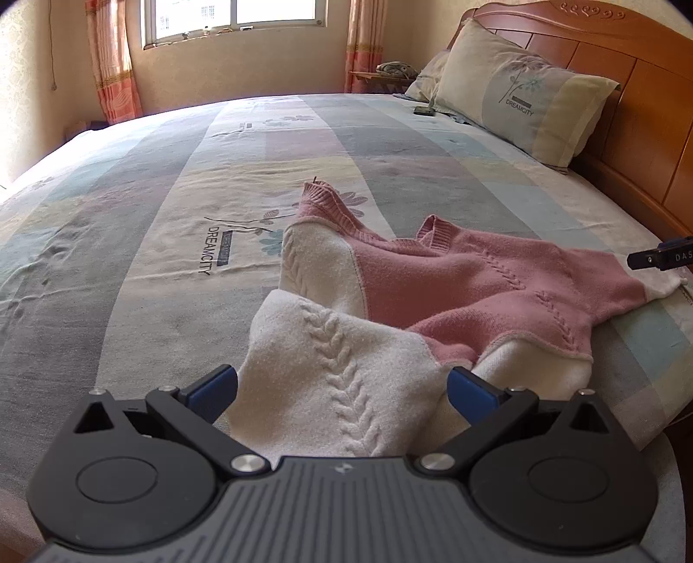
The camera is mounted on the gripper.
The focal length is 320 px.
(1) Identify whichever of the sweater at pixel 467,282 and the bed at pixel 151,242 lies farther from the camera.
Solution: the bed
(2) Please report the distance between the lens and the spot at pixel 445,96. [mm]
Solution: 1038 mm
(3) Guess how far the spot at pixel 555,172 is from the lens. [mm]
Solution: 699 mm
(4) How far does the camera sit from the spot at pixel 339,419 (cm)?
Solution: 15.6 cm
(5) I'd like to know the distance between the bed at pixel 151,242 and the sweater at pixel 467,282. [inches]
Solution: 15.6 in
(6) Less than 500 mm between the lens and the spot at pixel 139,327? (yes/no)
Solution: yes
